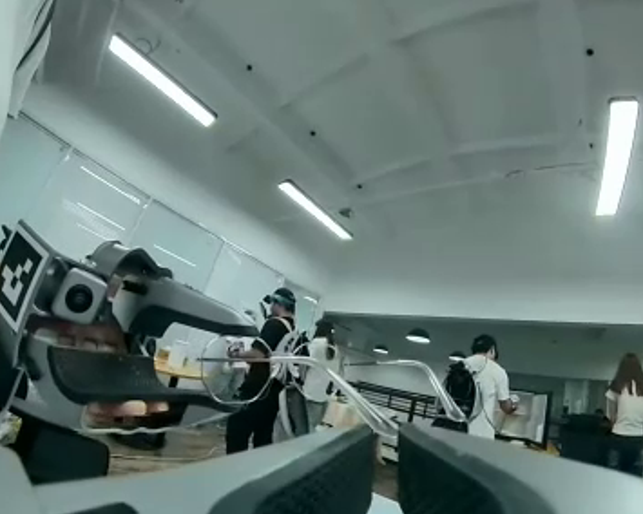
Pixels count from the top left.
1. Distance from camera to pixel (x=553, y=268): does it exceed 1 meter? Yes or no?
yes
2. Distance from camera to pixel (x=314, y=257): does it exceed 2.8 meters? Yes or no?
yes
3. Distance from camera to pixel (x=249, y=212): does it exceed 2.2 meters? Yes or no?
yes
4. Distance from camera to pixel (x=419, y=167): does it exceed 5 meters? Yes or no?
no
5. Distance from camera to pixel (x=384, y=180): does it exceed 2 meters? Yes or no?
yes
